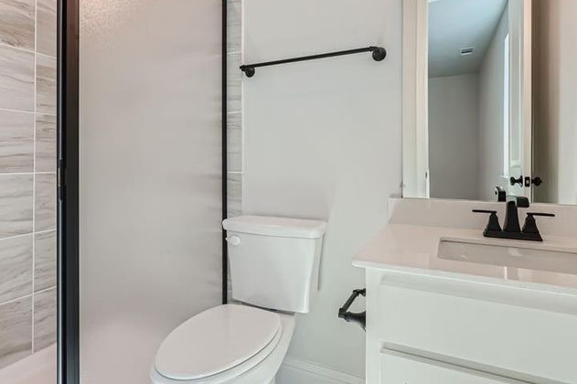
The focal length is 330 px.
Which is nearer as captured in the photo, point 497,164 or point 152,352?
point 497,164

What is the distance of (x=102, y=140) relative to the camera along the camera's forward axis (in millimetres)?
1098

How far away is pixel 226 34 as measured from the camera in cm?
162

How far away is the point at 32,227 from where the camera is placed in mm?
1522

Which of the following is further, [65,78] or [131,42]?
[131,42]

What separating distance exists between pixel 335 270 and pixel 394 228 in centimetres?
39

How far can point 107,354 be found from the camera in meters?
1.19

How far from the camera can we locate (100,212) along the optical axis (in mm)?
1113

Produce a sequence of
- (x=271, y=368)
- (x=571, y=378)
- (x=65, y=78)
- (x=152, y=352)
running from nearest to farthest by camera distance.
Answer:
(x=571, y=378) < (x=65, y=78) < (x=271, y=368) < (x=152, y=352)

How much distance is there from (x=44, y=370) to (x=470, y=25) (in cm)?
224

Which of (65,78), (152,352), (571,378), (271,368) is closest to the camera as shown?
(571,378)

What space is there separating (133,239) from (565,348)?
1.25m

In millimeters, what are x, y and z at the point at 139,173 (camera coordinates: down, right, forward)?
(-76, -556, 1255)

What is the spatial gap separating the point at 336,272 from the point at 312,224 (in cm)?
25

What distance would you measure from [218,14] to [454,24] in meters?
1.07

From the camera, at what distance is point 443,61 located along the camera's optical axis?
1.20m

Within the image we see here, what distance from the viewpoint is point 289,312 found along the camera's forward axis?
4.67 feet

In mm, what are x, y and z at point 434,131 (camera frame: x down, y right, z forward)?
(-236, 561, 1237)

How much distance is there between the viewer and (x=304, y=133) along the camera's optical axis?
4.85 ft

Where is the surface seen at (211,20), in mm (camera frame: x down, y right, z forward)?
(-827, -366, 1529)

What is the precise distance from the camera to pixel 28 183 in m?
1.50

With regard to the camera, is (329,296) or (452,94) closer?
(452,94)

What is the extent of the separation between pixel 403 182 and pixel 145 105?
1040mm
